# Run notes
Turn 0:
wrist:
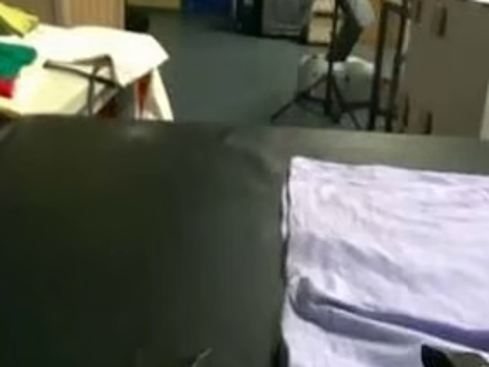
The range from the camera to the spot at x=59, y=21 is 2.05 metres.
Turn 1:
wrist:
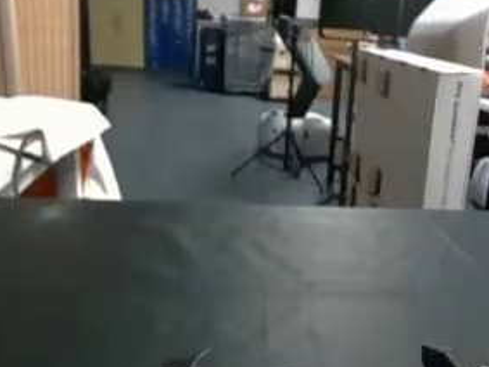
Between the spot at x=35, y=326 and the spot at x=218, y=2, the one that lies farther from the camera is the spot at x=218, y=2.
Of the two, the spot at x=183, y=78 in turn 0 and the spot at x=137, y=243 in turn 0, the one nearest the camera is the spot at x=137, y=243 in turn 0.
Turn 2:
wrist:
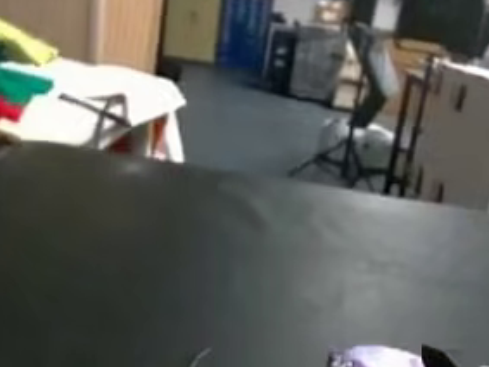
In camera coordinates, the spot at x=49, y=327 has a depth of 0.31 metres.
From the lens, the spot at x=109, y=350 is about 0.30 metres away.
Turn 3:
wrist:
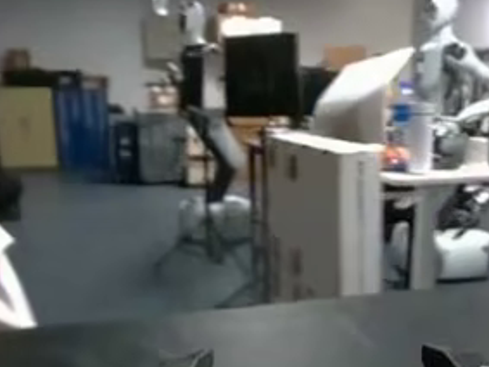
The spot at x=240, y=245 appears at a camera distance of 3.85 metres.
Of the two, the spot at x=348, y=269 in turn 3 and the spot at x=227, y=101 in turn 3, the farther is the spot at x=227, y=101 in turn 3.
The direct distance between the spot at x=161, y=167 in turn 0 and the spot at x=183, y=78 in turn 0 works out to 3.87 metres.
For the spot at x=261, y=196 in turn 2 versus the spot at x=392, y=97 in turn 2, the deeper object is the spot at x=392, y=97 in turn 2.
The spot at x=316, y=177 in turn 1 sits 3.55 metres from the camera.
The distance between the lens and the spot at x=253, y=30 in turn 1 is 6.30 metres.
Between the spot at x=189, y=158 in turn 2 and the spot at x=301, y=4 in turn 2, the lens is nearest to the spot at x=189, y=158 in turn 2.
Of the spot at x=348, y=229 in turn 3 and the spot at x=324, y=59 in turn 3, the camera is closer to the spot at x=348, y=229 in turn 3.
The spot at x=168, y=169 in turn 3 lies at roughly 6.48 metres from the camera.
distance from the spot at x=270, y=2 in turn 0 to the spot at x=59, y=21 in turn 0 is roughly 4.63 metres
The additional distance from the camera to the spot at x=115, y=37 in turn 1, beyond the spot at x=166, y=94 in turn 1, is 1.24 metres.
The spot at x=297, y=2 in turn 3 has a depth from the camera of 6.85 metres.
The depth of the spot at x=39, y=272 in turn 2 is 0.37 metres.
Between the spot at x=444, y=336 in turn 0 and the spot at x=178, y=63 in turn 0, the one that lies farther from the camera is the spot at x=178, y=63 in turn 0.
